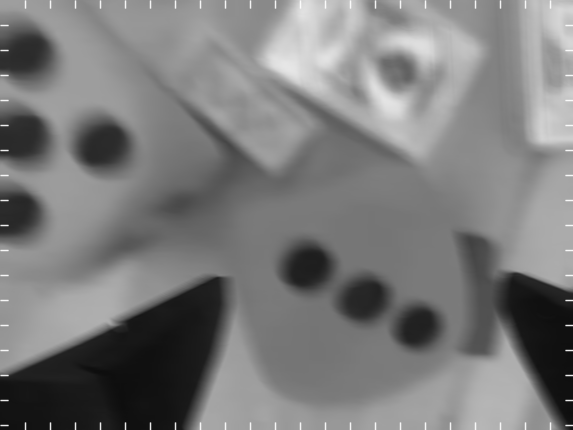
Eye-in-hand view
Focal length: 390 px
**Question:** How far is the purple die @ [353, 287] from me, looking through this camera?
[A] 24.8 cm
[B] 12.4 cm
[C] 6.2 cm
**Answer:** [B]

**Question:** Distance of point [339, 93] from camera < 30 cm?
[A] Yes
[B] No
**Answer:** [A]

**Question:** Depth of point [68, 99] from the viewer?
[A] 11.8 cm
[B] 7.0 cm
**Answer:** [A]

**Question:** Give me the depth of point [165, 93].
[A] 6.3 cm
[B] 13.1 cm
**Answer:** [B]

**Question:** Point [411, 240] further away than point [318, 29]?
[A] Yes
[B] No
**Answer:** [B]

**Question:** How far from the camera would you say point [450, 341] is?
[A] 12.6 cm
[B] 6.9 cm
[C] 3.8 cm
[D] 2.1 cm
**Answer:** [A]

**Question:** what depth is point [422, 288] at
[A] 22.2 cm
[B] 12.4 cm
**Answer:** [B]

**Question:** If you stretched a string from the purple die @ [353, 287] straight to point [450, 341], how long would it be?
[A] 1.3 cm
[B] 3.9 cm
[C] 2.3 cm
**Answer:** [B]

